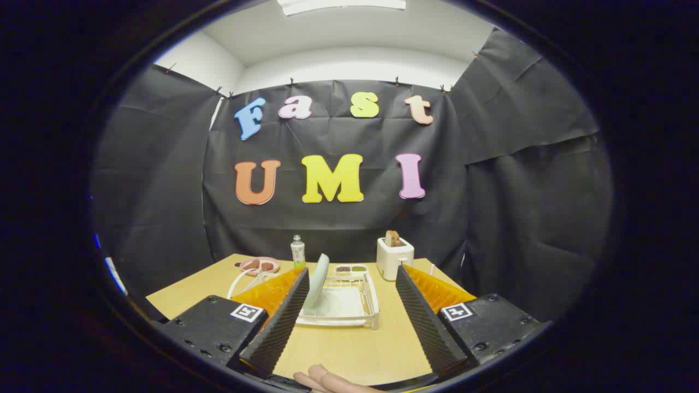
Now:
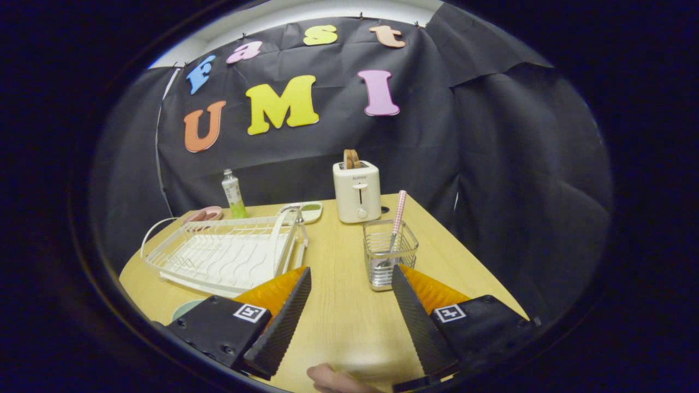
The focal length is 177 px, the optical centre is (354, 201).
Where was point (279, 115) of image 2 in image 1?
[331, 190]
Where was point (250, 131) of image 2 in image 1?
[304, 199]
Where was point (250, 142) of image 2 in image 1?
[303, 208]
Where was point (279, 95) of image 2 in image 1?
[332, 170]
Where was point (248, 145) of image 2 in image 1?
[300, 210]
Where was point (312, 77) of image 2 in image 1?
[360, 157]
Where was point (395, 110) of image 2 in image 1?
[422, 193]
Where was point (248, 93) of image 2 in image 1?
[303, 161]
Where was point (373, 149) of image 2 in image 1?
[403, 224]
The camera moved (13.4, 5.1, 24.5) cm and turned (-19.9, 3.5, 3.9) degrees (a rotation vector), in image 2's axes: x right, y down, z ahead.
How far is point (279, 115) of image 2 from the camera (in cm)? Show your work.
In image 1: (331, 190)
Lens distortion: too large to triangulate
Estimated depth: about 64.4 cm
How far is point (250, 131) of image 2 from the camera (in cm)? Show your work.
In image 1: (304, 199)
Lens distortion: too large to triangulate
Estimated depth: about 64.6 cm
